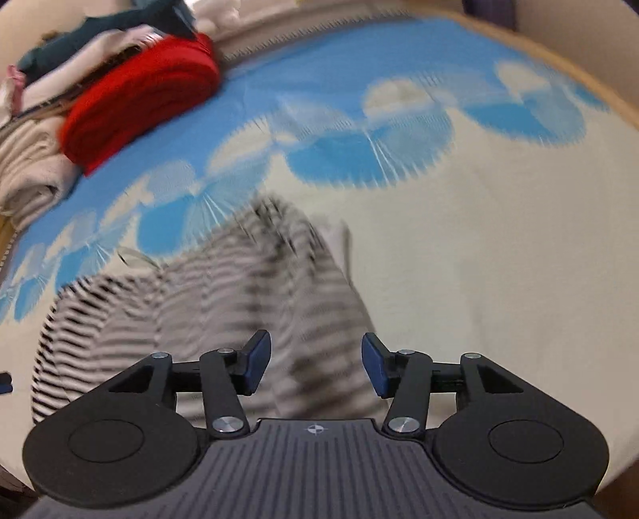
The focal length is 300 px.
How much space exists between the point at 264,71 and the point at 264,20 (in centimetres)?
45.6

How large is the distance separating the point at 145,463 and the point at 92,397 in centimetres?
2.9

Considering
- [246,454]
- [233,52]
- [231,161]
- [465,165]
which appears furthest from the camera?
[233,52]

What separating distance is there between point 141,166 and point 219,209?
40.4 cm

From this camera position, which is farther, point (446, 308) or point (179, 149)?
point (179, 149)

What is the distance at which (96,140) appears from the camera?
2.263 feet

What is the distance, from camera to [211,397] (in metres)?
0.07

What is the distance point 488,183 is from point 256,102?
532 mm

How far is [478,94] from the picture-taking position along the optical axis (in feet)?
1.30

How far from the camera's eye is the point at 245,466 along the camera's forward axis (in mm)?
45

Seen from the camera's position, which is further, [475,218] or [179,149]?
[179,149]

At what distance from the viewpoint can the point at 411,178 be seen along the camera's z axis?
1.076 feet

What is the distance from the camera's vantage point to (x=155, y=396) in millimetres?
64

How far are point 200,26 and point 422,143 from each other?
3.855ft

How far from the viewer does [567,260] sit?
212 millimetres

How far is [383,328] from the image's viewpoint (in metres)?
0.24

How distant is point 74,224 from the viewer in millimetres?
598

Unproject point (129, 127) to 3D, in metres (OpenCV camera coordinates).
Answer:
(-0.572, -0.425, 0.707)

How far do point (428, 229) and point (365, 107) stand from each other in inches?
11.33

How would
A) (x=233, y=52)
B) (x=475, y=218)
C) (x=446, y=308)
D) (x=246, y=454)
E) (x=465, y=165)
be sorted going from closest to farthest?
1. (x=246, y=454)
2. (x=446, y=308)
3. (x=475, y=218)
4. (x=465, y=165)
5. (x=233, y=52)

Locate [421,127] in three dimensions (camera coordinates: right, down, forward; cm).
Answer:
(14.9, -20.1, 38.0)

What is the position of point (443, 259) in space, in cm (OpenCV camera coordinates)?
(11.5, -0.8, 25.8)
